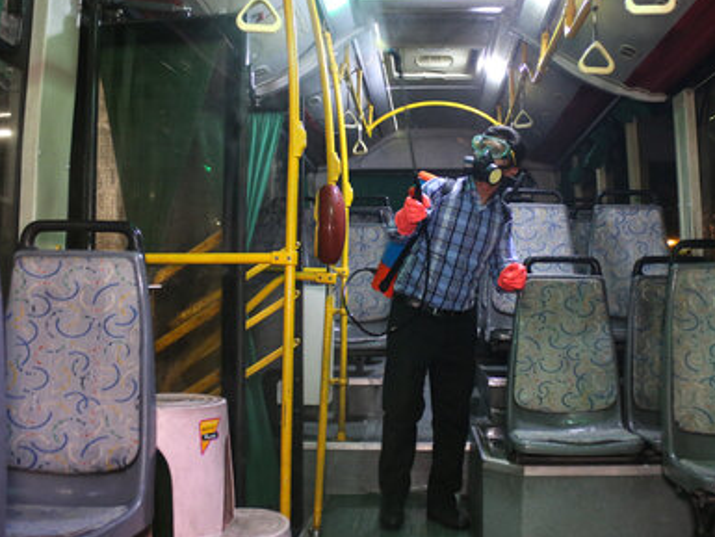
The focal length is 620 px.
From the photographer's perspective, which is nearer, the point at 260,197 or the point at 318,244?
the point at 318,244

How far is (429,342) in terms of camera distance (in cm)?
335

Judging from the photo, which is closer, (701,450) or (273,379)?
(701,450)

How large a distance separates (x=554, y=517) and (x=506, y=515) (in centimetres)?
22

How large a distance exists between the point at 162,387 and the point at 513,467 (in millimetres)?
1752

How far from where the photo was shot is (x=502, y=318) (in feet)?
16.7

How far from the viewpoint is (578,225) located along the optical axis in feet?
21.2

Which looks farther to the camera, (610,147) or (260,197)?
(610,147)

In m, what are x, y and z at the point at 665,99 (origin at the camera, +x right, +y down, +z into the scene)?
(2.86, -1.56, 5.46)

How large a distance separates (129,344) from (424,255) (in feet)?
6.10

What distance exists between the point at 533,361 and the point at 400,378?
0.73 m

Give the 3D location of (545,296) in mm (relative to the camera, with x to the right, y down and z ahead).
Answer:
(1024, 152, 3287)

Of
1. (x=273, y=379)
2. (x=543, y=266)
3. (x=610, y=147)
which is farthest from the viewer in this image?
(x=610, y=147)

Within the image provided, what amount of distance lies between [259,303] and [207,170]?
75cm

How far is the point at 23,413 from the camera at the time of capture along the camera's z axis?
193cm

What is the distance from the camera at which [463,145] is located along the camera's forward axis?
1196 cm

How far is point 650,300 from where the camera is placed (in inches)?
129

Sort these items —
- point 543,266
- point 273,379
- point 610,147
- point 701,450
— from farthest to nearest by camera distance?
1. point 610,147
2. point 543,266
3. point 273,379
4. point 701,450

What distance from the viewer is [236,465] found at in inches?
107

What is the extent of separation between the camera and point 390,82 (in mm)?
8035

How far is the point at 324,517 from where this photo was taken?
354cm

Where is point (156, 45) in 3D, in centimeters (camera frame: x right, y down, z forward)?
(-103, -115, 326)

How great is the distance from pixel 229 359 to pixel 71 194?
1.36 meters
